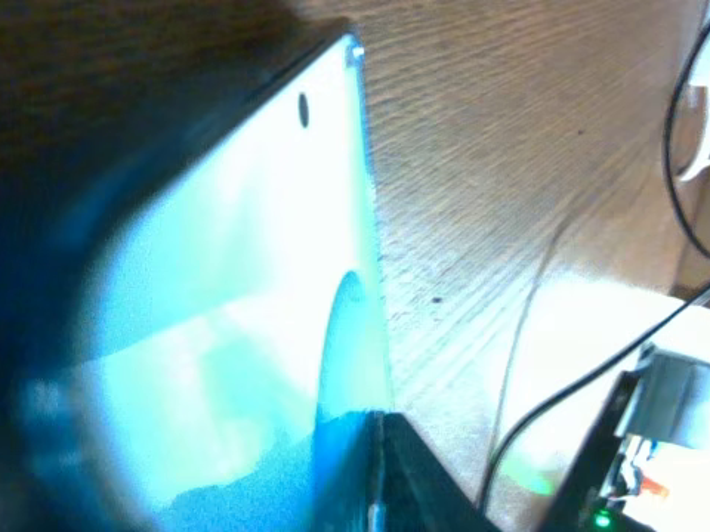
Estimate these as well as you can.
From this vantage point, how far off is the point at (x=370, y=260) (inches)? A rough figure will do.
4in or so.
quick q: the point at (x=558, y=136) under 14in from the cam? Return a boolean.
true
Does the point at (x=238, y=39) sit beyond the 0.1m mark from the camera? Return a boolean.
false
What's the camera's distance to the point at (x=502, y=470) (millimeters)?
I'd say 257mm.
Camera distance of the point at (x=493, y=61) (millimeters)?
I'd estimate 135mm.
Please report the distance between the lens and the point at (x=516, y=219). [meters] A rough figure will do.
Somewhere near 0.18m.
